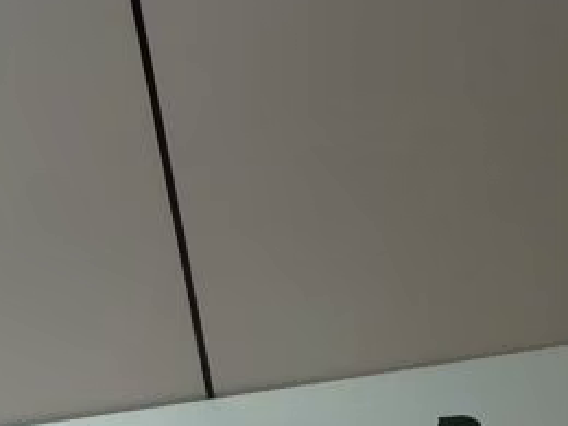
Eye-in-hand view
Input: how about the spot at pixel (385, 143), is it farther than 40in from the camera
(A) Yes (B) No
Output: (B) No
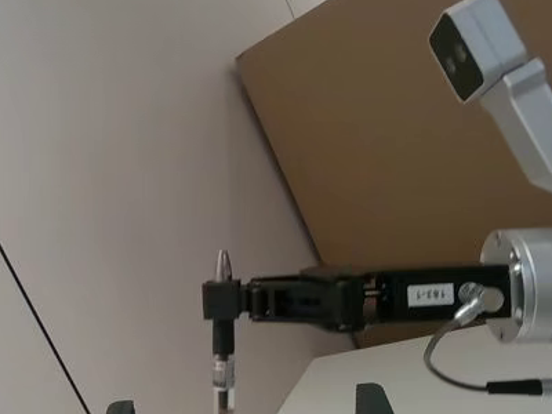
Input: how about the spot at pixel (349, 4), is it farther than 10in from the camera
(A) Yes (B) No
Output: (A) Yes
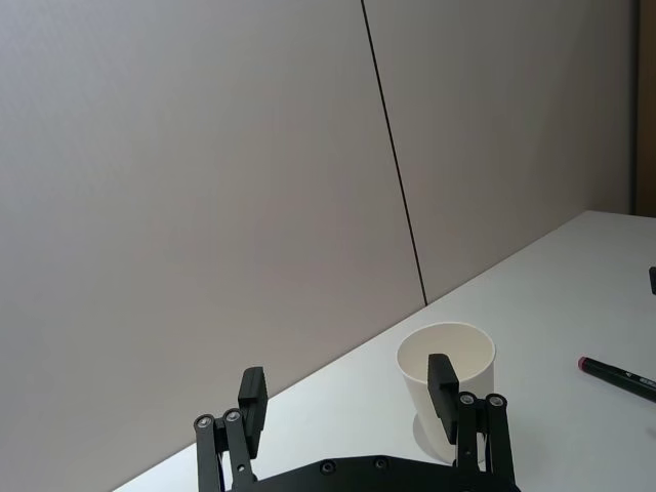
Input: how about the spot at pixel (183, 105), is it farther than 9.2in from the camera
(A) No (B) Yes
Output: (B) Yes
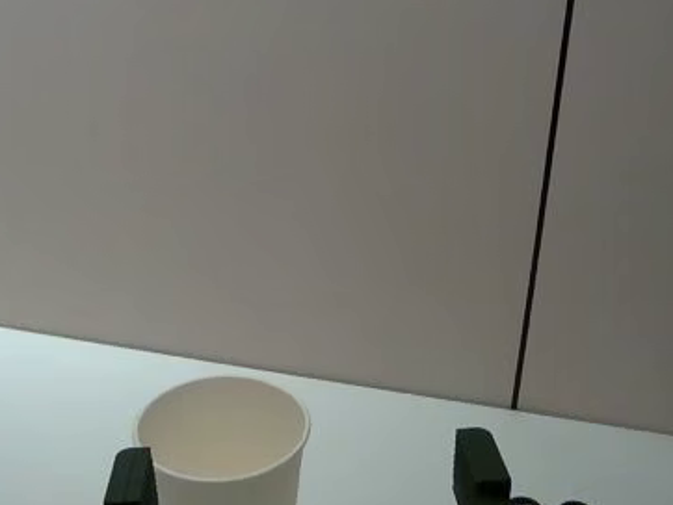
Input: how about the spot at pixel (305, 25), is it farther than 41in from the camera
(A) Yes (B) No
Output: (B) No
